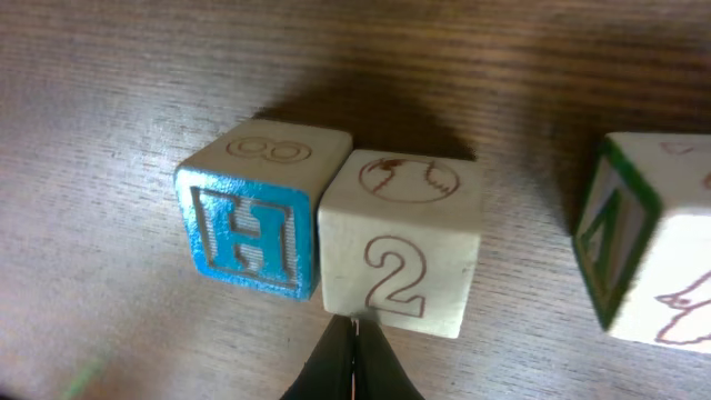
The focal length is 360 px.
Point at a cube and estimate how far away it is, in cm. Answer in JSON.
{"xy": [642, 233], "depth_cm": 5.6}
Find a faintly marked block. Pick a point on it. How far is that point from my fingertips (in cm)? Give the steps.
Where the fingertips would meet: pixel (351, 331), depth ≈ 9.5 cm
Faintly marked block: pixel (252, 181), depth ≈ 7.0 cm
Ahead = object depth - fingertip depth = 7.0 - 9.5 = -2.5 cm
Right of the fingertips ≈ -1.9 cm
Down from the fingertips ≈ -3.8 cm
Total distance = sqrt(ahead^2 + right^2 + down^2) = sqrt((-2.5)^2 + (-1.9)^2 + (-3.8)^2) = 4.9 cm
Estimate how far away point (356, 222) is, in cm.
6.7
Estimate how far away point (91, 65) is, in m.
0.102
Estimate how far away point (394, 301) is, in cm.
7.4
